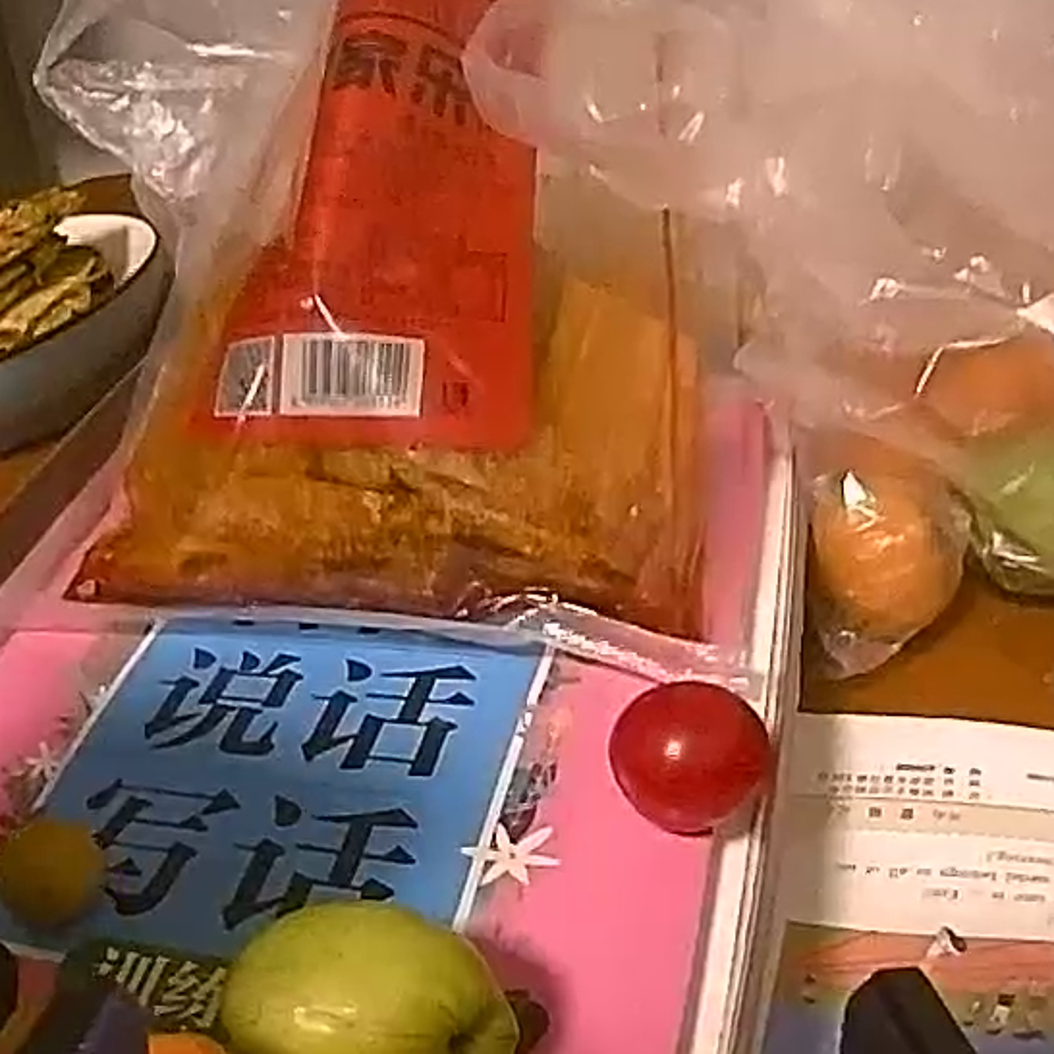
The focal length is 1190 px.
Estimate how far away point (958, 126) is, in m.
0.223
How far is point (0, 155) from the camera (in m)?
1.218
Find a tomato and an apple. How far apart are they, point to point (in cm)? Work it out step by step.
Tomato: pixel (692, 749), depth: about 23.5 cm
Apple: pixel (348, 1000), depth: about 18.4 cm
Difference across the image: about 7.3 cm
Depth difference = 23.5 - 18.4 = 5.1 cm
Straight-line distance = sqrt(difference across the image^2 + depth difference^2) = sqrt(7.3^2 + 5.1^2) = 8.9 cm
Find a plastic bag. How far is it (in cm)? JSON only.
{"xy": [423, 390], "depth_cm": 28.3}
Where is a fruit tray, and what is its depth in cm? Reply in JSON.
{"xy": [251, 767], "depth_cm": 27.7}
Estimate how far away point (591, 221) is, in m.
0.312
